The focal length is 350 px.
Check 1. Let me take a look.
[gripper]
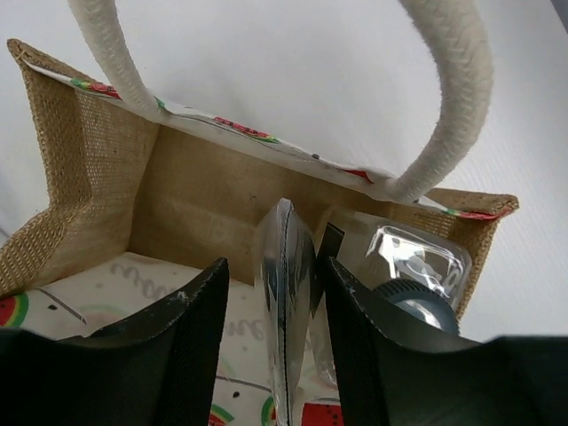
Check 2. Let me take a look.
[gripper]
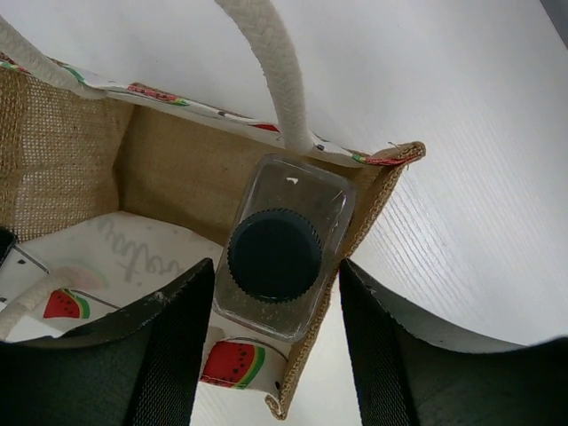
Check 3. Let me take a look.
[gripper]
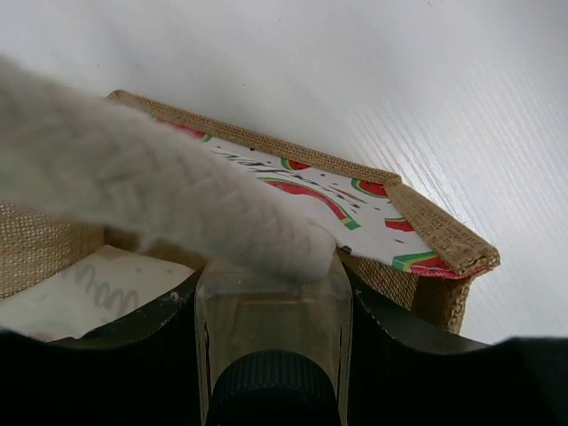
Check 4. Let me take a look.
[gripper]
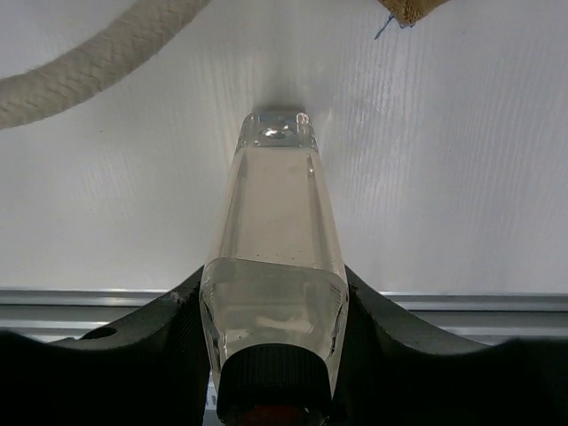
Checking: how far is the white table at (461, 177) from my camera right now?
25.8 cm
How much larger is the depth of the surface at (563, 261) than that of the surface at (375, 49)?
6.8 cm
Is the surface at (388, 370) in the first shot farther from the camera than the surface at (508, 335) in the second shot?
No
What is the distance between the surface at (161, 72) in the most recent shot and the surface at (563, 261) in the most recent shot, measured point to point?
34.9 cm
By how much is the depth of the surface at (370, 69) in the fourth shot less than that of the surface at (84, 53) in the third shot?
3.4 cm
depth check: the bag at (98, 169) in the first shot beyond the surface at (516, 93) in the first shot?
No
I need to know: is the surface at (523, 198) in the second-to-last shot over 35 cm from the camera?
No
